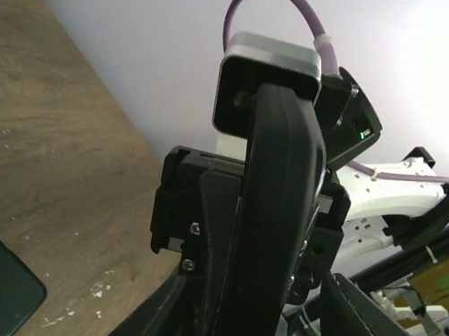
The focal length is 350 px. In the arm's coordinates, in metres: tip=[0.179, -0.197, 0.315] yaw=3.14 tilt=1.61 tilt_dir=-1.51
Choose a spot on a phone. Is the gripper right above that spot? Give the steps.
Phone: at (5, 293)
Going straight down, the gripper lands: below the picture
Offset right in the picture ≈ -0.010 m
Offset up in the picture ≈ 0.193 m
Picture right, in the arm's axes = (cos(yaw), sin(yaw)) = (cos(3.14), sin(3.14)) = (-1.000, 0.002)
Picture up, in the arm's axes = (-sin(yaw), cos(yaw)) = (-0.002, -1.000)
Move = offset right × picture right + offset up × picture up = -0.010 × (-1.000, 0.002) + 0.193 × (-0.002, -1.000) = (0.010, -0.193) m
Target = tip + move = (0.179, -0.197) + (0.010, -0.193) = (0.189, -0.390) m
Length of the move = √(0.010² + (-0.193)²) = 0.193 m
Lined up (within 0.02 m)? 0.193 ≥ 0.02, so no
